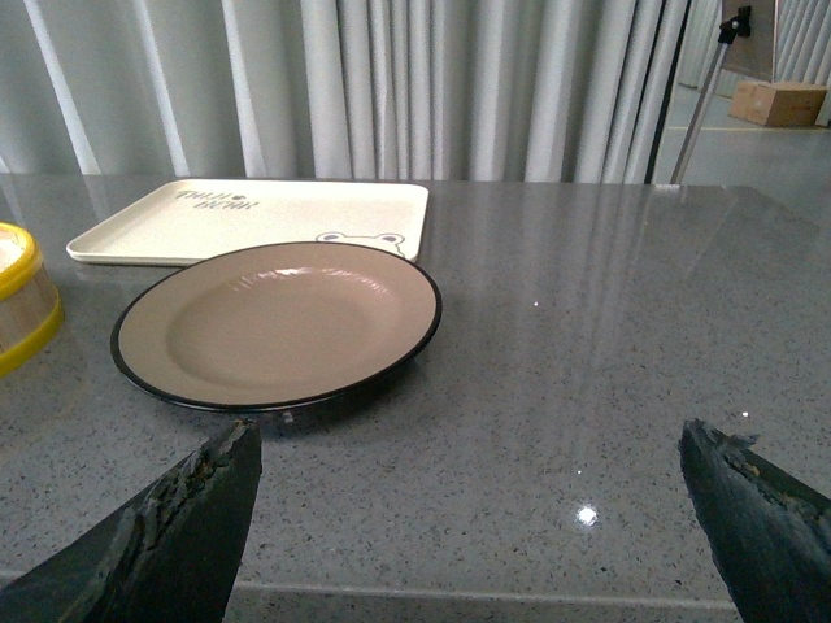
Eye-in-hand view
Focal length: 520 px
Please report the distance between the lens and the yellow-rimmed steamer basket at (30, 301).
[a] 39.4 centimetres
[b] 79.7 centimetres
[a] 39.4 centimetres
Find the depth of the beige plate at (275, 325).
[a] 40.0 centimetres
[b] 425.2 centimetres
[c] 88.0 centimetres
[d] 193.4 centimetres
[a] 40.0 centimetres
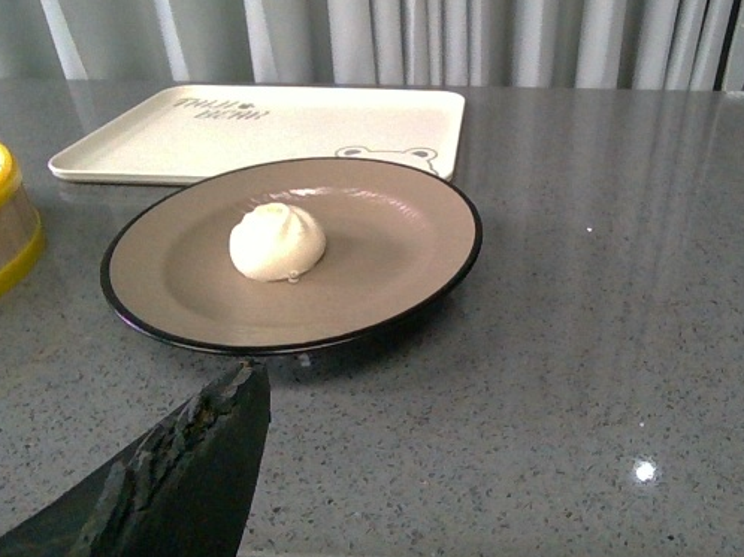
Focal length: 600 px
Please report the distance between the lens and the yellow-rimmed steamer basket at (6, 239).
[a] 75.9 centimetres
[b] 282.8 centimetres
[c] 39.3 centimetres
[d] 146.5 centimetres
[c] 39.3 centimetres
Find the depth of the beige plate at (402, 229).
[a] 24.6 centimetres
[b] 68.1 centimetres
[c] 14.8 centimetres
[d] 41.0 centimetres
[d] 41.0 centimetres
